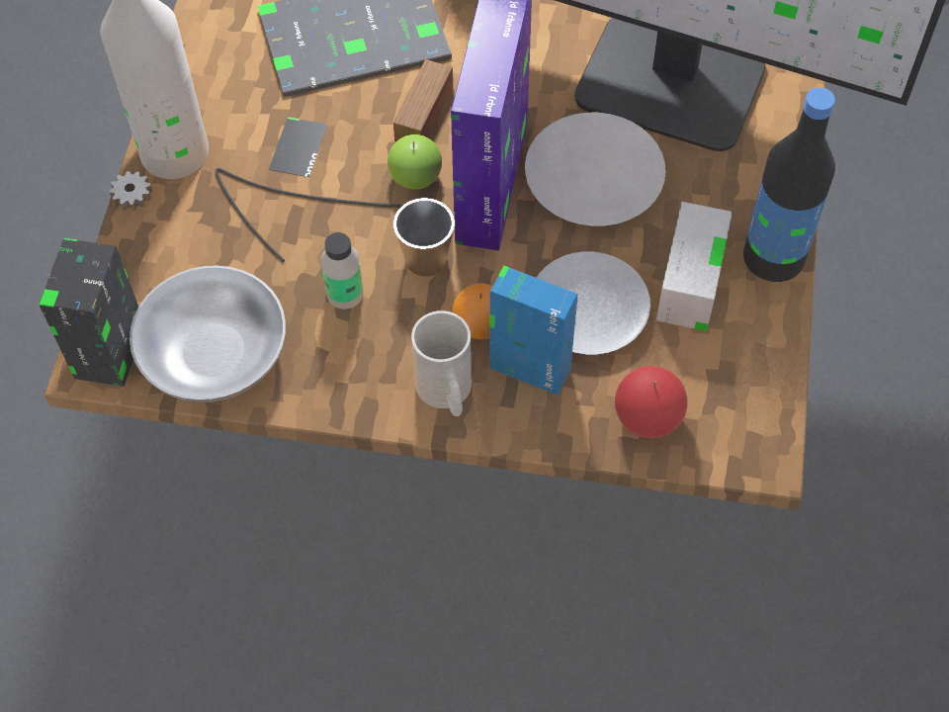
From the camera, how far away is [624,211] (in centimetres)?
190.4

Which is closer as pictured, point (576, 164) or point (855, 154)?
point (576, 164)

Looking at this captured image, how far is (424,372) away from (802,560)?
1135 mm

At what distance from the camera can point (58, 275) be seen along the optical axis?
1680mm

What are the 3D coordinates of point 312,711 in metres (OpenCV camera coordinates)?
(-0.262, 0.576, 2.495)

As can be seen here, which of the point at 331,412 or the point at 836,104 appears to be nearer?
the point at 331,412

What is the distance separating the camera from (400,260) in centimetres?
188.6

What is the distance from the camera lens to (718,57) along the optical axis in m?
2.028

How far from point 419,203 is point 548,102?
0.276m

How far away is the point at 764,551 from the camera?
2627 mm

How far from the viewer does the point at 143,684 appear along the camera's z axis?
2.519 m

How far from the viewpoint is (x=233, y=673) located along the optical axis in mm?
2527

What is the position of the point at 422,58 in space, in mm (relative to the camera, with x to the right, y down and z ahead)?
(-68, -392, 2032)

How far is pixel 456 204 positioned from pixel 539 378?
0.759 feet

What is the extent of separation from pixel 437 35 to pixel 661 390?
0.632 metres

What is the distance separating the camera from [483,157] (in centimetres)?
173.3

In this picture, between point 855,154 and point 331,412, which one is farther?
point 855,154
